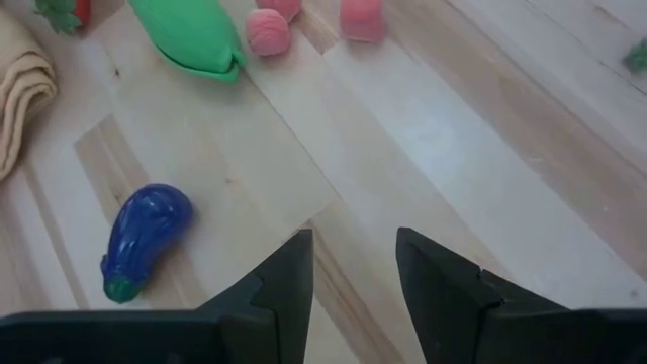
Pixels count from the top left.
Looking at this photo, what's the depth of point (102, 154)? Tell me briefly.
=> Roughly 0.228 metres.
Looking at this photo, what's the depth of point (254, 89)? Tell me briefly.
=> Roughly 0.213 metres.
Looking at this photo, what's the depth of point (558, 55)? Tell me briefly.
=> Roughly 0.177 metres.
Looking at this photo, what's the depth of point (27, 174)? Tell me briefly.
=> Roughly 0.239 metres.
